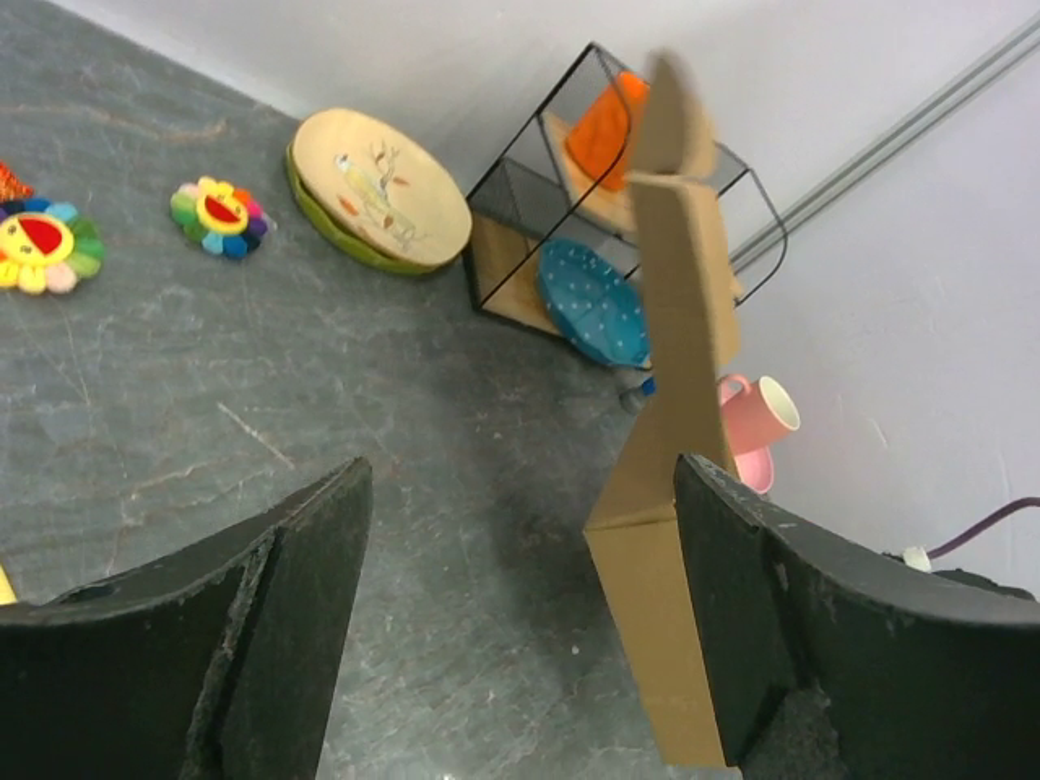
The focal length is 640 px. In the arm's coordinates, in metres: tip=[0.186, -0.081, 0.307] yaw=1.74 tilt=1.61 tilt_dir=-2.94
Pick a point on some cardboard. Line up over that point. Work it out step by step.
Cardboard: pixel (688, 277)
Going straight down, the gripper lands at: (157, 741)
Offset right in the picture ≈ 0.111 m
Offset up in the picture ≈ 0.174 m
Picture right, in the arm's axes = (cos(yaw), sin(yaw)) = (cos(1.74), sin(1.74)) = (-0.168, 0.986)
Picture up, in the arm's axes = (-sin(yaw), cos(yaw)) = (-0.986, -0.168)
Move = offset right * picture right + offset up * picture up = 0.111 * (-0.168, 0.986) + 0.174 * (-0.986, -0.168) = (-0.190, 0.080) m
Target = tip + move = (0.186, -0.081) + (-0.190, 0.080) = (-0.004, -0.001) m
Length of the move = sqrt((-0.190)^2 + 0.080^2) = 0.206 m
Lined up before moving (within 0.02 m)? 0.206 >= 0.02, so no
